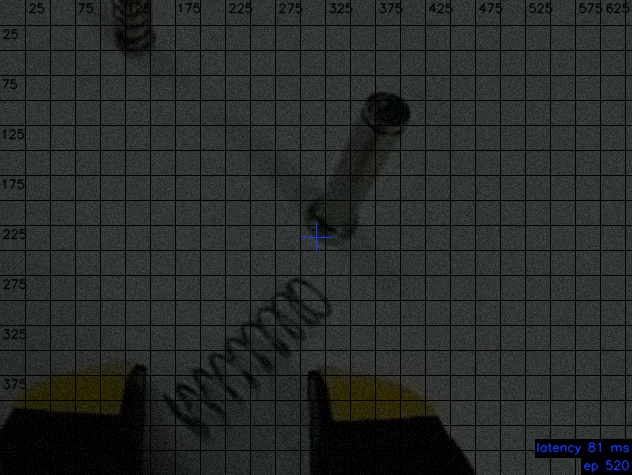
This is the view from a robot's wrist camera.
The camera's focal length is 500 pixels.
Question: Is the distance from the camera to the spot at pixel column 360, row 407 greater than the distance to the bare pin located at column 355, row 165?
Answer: nope

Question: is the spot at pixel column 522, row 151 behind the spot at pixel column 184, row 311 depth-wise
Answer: yep

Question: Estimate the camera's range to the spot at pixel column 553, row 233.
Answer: 18.9 cm

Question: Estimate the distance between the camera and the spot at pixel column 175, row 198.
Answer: 15.9 cm

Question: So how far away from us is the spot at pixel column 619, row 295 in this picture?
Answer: 18.3 cm

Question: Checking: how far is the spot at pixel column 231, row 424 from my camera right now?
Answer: 13.3 cm

